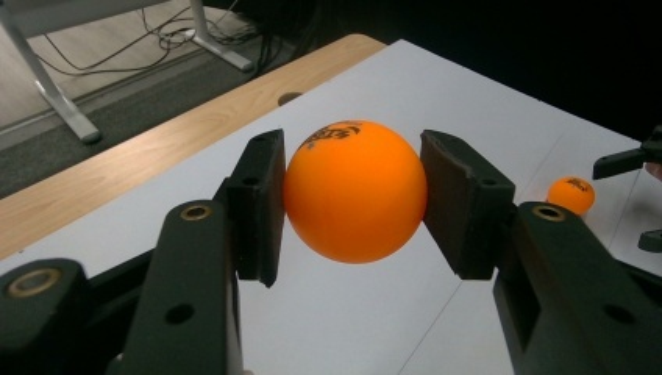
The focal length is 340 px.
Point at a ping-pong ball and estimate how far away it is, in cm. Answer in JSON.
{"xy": [355, 188], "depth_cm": 9.5}
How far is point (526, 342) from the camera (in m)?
0.068
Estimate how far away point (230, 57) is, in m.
1.760
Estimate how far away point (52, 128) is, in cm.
133.9
